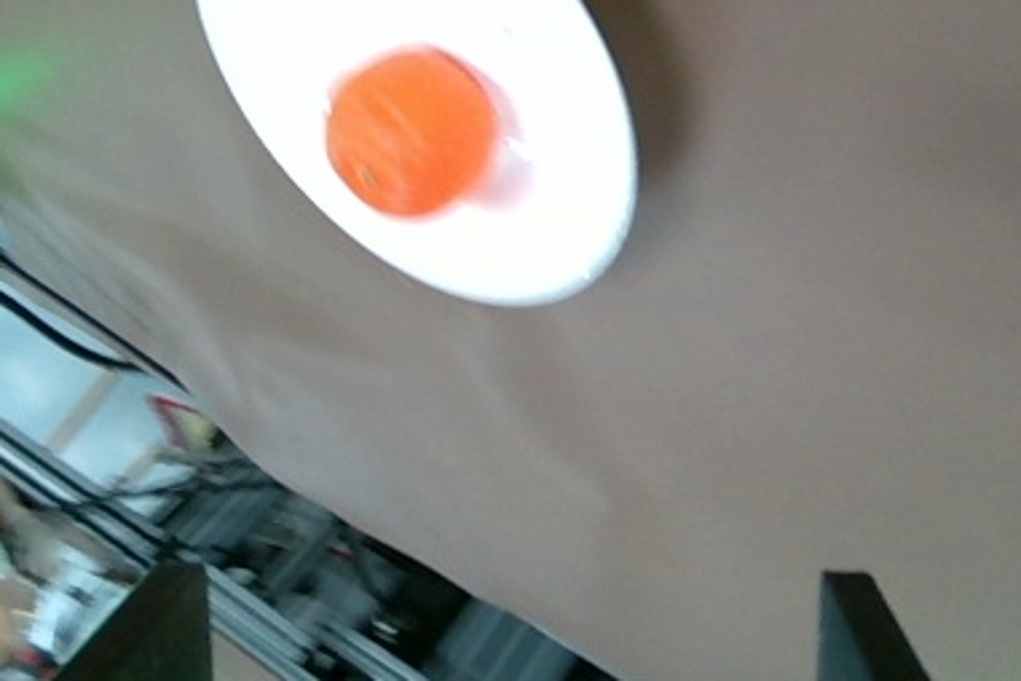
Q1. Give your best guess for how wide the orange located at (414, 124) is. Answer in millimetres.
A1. 68 millimetres

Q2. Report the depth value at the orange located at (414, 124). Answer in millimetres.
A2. 416 millimetres

